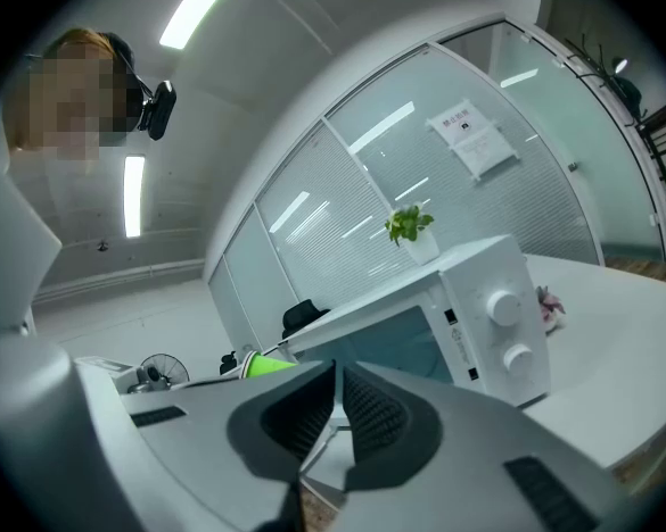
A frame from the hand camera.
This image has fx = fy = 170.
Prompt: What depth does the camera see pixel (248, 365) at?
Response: The distance from the camera to pixel (248, 365) is 6.6 inches.

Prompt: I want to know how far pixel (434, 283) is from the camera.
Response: Pixel (434, 283) sits 8.0 inches from the camera.

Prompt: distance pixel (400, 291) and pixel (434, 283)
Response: Straight-line distance, pixel (400, 291) to pixel (434, 283): 1.9 inches.

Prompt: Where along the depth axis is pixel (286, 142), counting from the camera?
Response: The estimated depth of pixel (286, 142) from the camera is 55.2 inches.

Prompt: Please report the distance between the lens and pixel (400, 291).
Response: From the lens, pixel (400, 291) is about 8.9 inches away.

